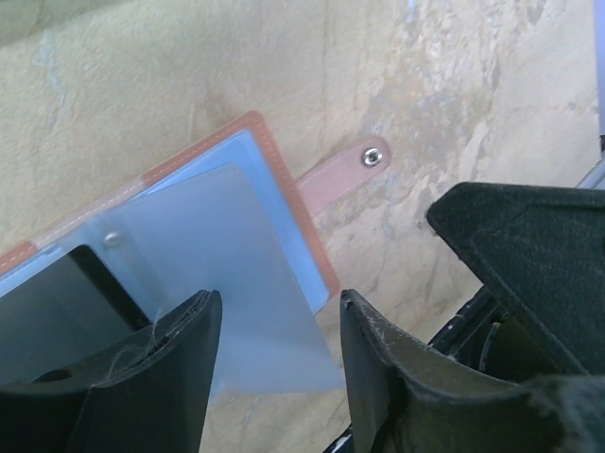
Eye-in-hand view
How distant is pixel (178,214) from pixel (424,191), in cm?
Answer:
16.3 centimetres
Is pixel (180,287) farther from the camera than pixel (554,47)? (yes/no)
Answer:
No
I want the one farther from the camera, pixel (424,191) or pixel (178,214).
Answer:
Pixel (424,191)
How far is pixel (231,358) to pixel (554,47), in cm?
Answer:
35.1 centimetres
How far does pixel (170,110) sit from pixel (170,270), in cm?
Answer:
6.3 centimetres
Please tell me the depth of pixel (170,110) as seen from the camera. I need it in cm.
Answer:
16.0 centimetres
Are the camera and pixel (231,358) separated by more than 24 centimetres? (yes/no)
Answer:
No
